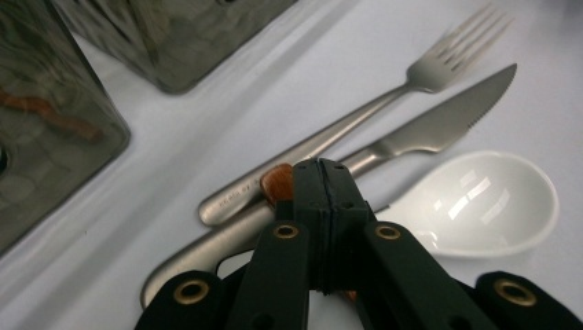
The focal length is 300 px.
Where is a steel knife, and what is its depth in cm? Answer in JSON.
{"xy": [447, 116], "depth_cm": 15.5}
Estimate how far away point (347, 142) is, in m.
0.144
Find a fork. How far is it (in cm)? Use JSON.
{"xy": [425, 68], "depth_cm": 17.1}
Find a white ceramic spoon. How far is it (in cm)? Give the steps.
Position in the image: (480, 200)
Opposite edges: (392, 204), (558, 204)
Span in pixels = 558 − 392 = 166 px
True span ≈ 7.2 cm
Depth = focal length × true span / span in pixels = 300 × 7.2 / 166 = 13.0 cm
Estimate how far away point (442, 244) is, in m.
0.118
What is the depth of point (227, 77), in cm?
15.5
